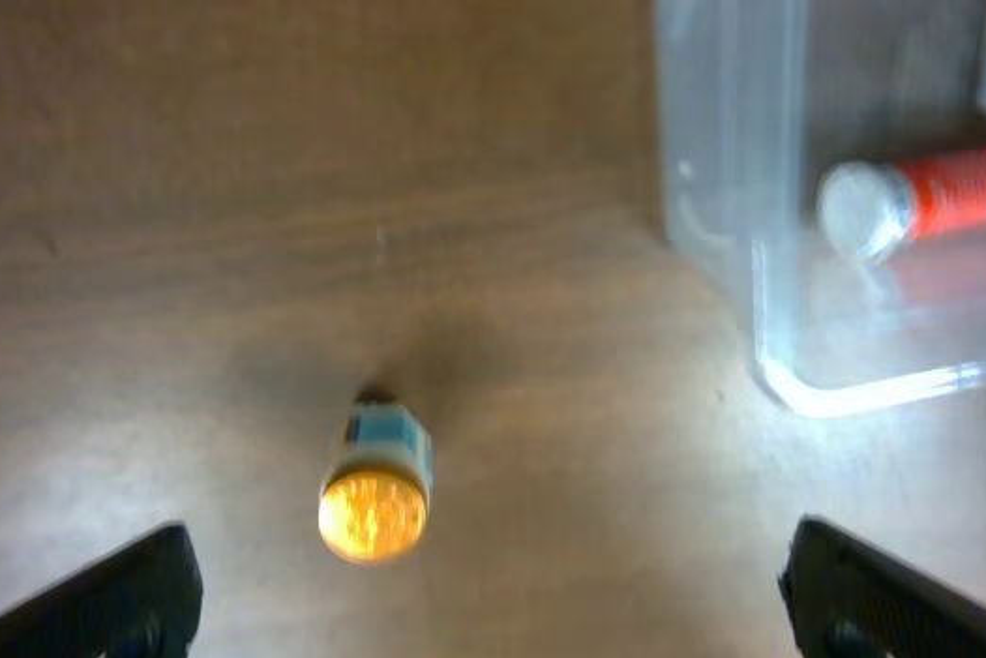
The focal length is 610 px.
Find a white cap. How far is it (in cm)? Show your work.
Pixel: (861, 199)
Edges: (863, 164), (863, 261)
Apparent size = 261 - 164 = 97 px
Actual size: about 3.7 cm
Distance = focal length * actual size / apparent size = 610 * 3.7 / 97 = 23.3 cm
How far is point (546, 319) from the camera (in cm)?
25.5
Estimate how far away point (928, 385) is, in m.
0.285
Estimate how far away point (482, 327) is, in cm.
25.4
